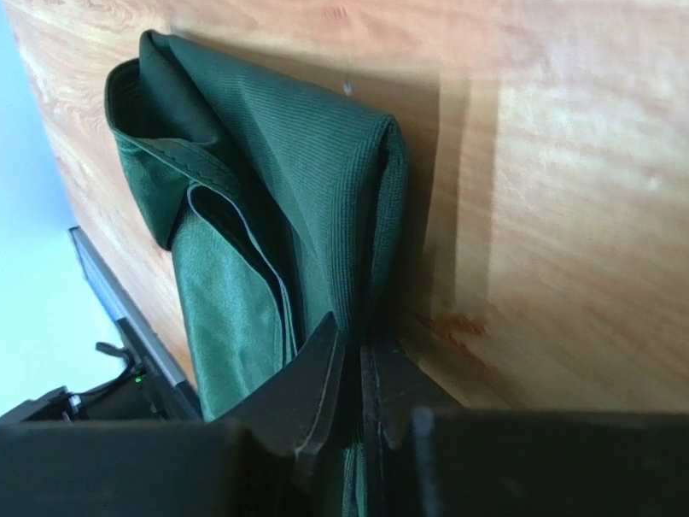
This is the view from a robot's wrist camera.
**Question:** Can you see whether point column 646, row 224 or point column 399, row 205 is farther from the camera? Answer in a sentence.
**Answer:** As for point column 646, row 224 and point column 399, row 205, the farther away is point column 399, row 205.

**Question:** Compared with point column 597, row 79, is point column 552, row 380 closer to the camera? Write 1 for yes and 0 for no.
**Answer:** 0

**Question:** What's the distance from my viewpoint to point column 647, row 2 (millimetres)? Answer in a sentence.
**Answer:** The camera is separated from point column 647, row 2 by 70 mm.

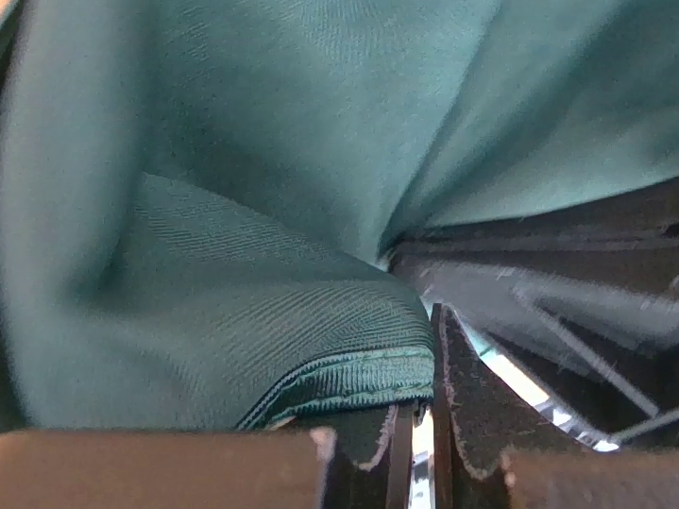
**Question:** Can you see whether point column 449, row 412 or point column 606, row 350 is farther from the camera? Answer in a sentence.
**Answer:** As for point column 449, row 412 and point column 606, row 350, the farther away is point column 606, row 350.

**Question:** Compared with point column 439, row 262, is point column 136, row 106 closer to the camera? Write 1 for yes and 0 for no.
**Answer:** 1

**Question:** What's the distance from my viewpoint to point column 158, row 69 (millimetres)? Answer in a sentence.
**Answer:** The camera is separated from point column 158, row 69 by 109 mm.

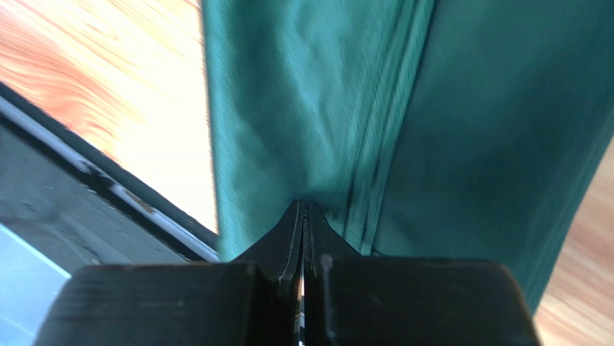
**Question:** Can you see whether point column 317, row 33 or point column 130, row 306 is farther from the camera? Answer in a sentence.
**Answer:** As for point column 317, row 33 and point column 130, row 306, the farther away is point column 317, row 33.

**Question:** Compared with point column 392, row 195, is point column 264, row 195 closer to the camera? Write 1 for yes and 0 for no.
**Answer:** 0

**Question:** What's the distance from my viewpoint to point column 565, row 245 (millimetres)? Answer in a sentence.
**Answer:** The camera is separated from point column 565, row 245 by 125 mm.

